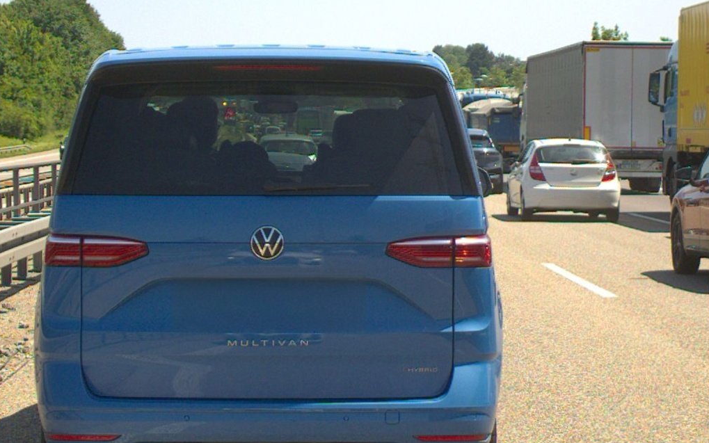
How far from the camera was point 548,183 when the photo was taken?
1669 inches

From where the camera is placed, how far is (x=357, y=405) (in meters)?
9.17

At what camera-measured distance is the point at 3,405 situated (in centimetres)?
1320

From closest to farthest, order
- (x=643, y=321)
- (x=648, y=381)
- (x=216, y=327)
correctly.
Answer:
1. (x=216, y=327)
2. (x=648, y=381)
3. (x=643, y=321)

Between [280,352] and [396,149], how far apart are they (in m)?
0.89

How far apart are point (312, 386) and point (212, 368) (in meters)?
0.39

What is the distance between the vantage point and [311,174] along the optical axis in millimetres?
9189

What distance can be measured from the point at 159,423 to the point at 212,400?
0.74 feet

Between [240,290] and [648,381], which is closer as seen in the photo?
[240,290]

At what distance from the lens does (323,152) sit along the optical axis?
9.25 m

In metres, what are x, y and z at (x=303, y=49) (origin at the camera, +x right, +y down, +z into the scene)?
(-0.21, -0.70, 9.79)

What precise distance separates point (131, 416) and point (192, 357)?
0.32m

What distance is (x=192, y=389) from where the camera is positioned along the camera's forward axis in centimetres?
921

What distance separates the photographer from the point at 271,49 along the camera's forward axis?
9.76 meters

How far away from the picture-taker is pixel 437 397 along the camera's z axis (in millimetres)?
9234

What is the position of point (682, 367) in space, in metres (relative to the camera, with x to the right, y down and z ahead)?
(2.14, 0.94, 15.59)

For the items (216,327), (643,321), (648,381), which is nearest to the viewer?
(216,327)

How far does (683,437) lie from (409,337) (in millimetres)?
3336

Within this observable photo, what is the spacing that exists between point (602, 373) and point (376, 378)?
6.24 m

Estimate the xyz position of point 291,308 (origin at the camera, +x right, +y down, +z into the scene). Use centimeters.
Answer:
(-24, 33, 920)

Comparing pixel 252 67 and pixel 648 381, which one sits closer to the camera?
pixel 252 67

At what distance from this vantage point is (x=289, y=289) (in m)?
9.21

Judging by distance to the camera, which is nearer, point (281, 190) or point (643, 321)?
point (281, 190)
